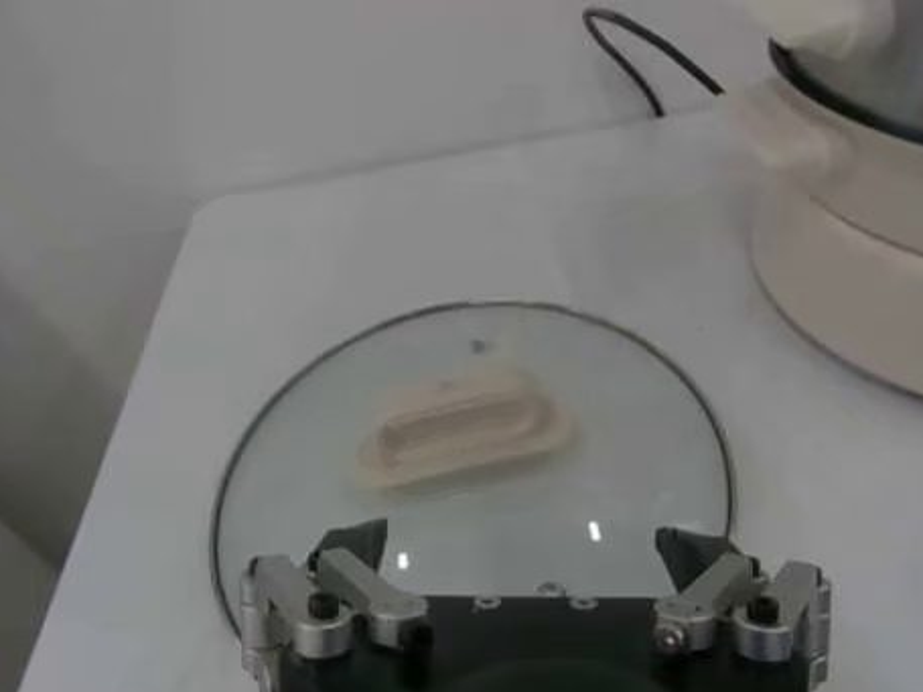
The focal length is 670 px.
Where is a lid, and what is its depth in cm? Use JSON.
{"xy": [495, 423], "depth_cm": 34.4}
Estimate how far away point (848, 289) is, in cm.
36.8
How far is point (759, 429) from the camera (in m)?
0.373
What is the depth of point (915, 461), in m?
0.347
